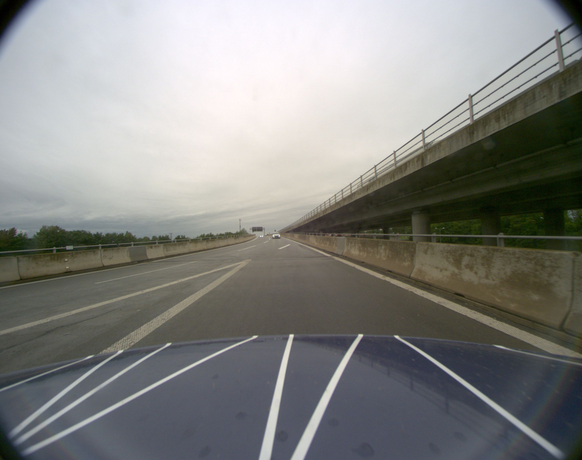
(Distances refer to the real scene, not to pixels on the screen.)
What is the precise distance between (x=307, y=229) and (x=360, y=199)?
42.2m

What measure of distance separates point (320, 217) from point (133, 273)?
23.4m

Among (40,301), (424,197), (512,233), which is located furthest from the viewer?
(512,233)

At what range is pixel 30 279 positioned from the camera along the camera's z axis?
8818 millimetres

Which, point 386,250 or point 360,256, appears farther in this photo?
point 360,256

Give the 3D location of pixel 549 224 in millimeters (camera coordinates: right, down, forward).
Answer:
(24318, -693, 19340)

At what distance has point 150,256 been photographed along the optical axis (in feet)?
48.1

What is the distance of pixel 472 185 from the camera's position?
35.0 ft

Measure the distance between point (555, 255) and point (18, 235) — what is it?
134 meters

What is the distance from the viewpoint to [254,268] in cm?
980

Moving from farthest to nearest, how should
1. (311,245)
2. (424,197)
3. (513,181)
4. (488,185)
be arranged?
(311,245) → (424,197) → (488,185) → (513,181)

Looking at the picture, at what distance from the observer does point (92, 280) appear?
8875mm

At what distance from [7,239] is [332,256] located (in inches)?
4520

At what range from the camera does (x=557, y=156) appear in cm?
740

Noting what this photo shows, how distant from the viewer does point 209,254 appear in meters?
17.7

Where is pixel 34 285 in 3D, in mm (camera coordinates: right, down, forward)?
(-11049, 2259, 8749)

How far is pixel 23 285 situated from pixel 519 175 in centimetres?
2138

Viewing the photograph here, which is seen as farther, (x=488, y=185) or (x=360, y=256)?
(x=488, y=185)

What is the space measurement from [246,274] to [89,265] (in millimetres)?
9280

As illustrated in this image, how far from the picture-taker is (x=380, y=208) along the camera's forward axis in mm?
19760

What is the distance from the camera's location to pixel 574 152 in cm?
700

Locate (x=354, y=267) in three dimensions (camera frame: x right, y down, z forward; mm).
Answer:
(2685, 1509, 8813)

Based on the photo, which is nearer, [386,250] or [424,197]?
[386,250]
